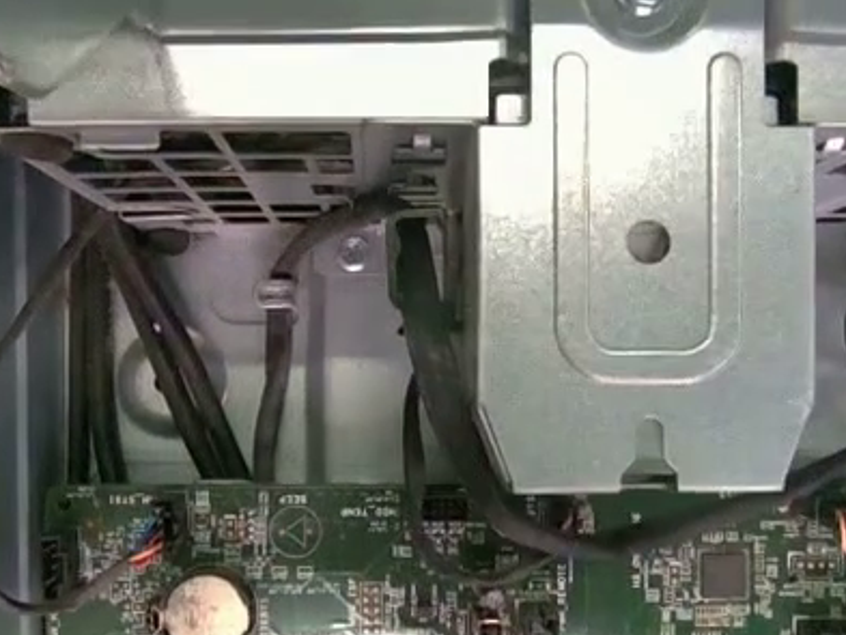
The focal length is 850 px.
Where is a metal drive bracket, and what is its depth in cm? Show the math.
Location: (646, 240)
Edges: (478, 182), (810, 182)
Span in pixels = 810 − 478 = 332 px
Physical span ≈ 4.8 cm
Distance = focal length × physical span ÷ span in pixels = 850 × 4.8 ÷ 332 = 12.3 cm
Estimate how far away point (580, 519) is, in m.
0.21
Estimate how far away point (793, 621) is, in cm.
20.7
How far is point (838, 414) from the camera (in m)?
0.22
